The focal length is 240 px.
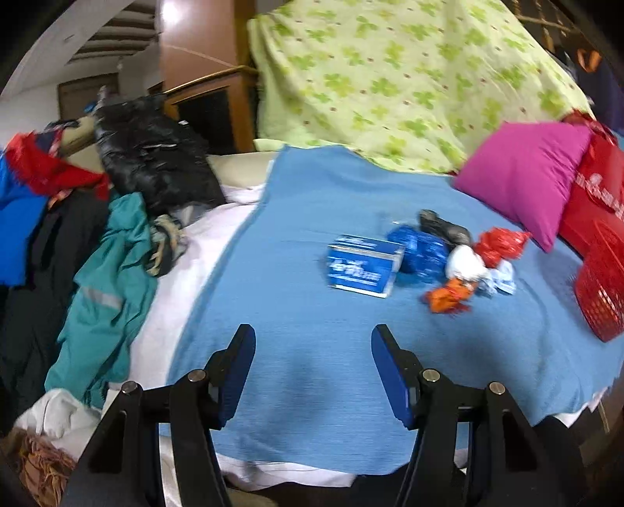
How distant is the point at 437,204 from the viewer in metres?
0.510

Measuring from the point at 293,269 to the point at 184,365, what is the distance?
0.690ft

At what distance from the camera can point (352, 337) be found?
26.3 cm

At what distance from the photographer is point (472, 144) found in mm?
746

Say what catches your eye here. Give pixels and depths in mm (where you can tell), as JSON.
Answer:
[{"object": "green-patterned quilt", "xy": [410, 77], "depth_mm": 746}, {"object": "crumpled blue bag", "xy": [421, 249], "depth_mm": 310}, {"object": "red mesh basket", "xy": [602, 289]}, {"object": "dark wrapper", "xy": [442, 230], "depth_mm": 345}, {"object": "blue carton", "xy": [362, 270], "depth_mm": 301}, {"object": "magenta pillow", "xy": [525, 175]}]

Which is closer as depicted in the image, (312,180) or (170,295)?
(170,295)

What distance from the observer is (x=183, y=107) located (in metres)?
0.764

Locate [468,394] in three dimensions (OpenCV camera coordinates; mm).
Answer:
(57, 46, 64)

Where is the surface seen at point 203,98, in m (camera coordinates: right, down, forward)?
(-0.455, -0.713, 0.740)

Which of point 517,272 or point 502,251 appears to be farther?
point 517,272

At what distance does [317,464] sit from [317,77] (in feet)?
3.858

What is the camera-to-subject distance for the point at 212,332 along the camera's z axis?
28.3cm

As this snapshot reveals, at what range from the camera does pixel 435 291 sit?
0.889ft

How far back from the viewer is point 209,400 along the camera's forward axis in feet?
0.216

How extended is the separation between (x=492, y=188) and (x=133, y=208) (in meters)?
0.848

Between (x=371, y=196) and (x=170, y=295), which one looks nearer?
(x=170, y=295)

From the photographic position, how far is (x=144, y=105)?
0.586 m

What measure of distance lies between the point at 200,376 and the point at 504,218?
66.1 cm
